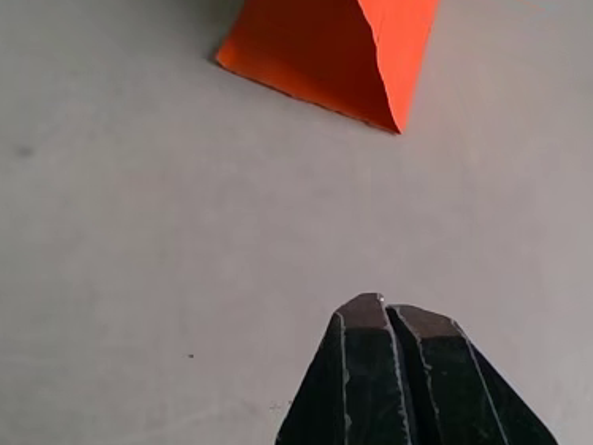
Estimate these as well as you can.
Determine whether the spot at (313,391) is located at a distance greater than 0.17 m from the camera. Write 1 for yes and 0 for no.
0
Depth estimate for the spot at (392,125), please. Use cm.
22.9 cm
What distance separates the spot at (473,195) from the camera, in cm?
22.8 cm
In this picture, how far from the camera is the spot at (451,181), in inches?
9.0 in
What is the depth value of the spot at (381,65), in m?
0.221 m
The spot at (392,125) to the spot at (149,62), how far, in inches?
3.5 in
